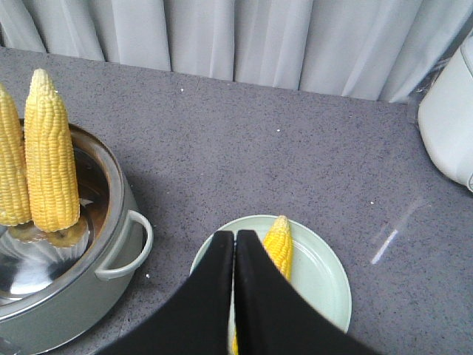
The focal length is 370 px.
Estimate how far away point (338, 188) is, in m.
0.581
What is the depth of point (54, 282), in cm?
32.9
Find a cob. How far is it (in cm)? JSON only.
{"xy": [15, 212], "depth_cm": 41.7}
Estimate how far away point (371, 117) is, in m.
0.691
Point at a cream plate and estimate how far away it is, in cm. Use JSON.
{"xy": [319, 279], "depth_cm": 47.4}
